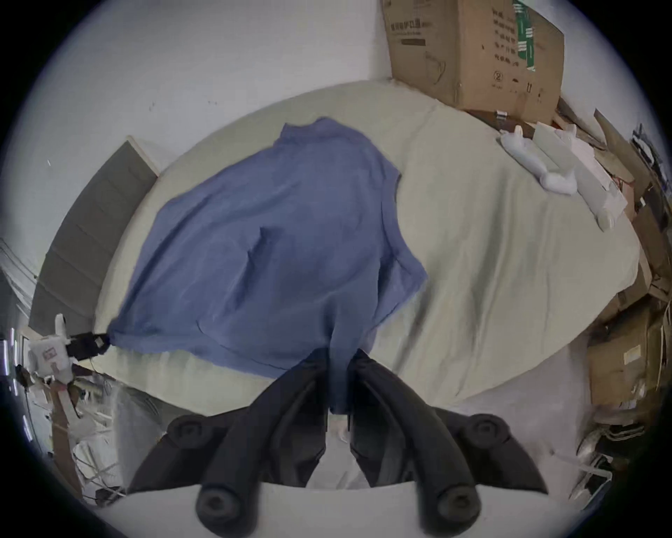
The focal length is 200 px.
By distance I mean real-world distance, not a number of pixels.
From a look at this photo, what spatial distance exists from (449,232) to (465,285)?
0.230 ft

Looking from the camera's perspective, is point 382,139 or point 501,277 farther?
point 382,139

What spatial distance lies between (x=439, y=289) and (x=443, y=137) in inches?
13.22

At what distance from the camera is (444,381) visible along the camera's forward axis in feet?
0.489

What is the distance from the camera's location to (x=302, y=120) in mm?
472

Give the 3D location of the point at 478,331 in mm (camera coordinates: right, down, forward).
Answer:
(142, 61, 158)

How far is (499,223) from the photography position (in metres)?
0.203

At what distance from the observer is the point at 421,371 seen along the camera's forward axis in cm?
15.9

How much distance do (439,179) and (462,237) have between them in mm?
111

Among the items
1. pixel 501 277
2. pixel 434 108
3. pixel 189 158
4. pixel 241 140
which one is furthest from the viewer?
pixel 189 158

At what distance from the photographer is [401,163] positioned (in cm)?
28.8

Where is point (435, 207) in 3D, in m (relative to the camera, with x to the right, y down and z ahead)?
(0.133, -0.083, 0.235)

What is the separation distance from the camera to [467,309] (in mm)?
171

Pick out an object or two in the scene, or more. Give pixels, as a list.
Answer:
- shirt (338, 364)

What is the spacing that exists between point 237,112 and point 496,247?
3.962ft

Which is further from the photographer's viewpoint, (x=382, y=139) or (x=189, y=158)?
(x=189, y=158)

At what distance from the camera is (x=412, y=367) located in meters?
0.162

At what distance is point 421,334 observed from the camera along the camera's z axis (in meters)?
0.172
